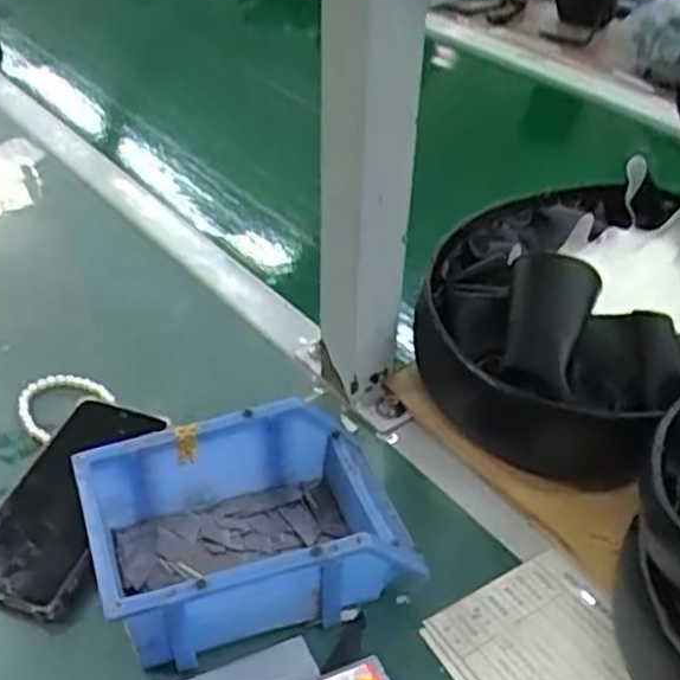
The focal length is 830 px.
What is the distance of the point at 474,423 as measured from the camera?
1.926 ft

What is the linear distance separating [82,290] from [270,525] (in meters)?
0.322

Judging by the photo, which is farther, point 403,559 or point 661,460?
point 403,559

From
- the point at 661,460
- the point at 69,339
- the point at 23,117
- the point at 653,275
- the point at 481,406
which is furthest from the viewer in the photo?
the point at 23,117

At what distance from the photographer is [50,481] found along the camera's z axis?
518mm

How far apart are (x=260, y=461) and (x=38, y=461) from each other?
0.160m

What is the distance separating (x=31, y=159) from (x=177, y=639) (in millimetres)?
685

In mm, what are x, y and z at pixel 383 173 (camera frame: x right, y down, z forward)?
(24, -95, 501)

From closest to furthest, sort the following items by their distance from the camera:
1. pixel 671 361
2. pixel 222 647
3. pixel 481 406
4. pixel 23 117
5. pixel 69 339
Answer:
pixel 222 647 → pixel 671 361 → pixel 481 406 → pixel 69 339 → pixel 23 117

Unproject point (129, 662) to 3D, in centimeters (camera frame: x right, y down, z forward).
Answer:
(-11.7, 18.0, 43.8)

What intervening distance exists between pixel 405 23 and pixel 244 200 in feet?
1.351

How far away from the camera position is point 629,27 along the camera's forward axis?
1.102m

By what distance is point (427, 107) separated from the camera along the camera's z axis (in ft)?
5.562

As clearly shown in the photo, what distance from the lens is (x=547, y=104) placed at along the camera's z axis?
1.199 meters

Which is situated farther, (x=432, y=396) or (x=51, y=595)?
(x=432, y=396)

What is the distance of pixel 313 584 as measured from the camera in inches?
17.51

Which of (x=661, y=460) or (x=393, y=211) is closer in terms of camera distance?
(x=661, y=460)

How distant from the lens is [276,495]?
0.537 meters

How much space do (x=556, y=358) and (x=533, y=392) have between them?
2.6 cm

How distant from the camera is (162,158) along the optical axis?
961mm

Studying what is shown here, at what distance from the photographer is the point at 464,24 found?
1.238 meters

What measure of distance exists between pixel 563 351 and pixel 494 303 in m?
0.060

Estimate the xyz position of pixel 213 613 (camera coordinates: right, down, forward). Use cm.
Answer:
(-6.7, 14.7, 42.9)
